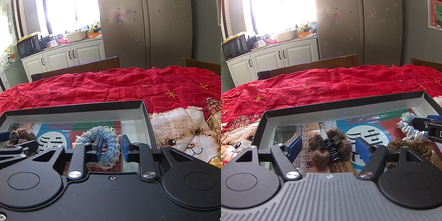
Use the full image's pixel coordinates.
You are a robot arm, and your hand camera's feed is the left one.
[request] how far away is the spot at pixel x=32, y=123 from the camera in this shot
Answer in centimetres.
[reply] 23.7 centimetres
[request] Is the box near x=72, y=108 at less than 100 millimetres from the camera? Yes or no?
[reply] No
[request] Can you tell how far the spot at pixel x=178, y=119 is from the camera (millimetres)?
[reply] 199 millimetres
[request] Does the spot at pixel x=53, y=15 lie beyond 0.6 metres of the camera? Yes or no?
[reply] Yes
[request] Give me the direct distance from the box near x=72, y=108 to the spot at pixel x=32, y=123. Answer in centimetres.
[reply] 10.8 centimetres
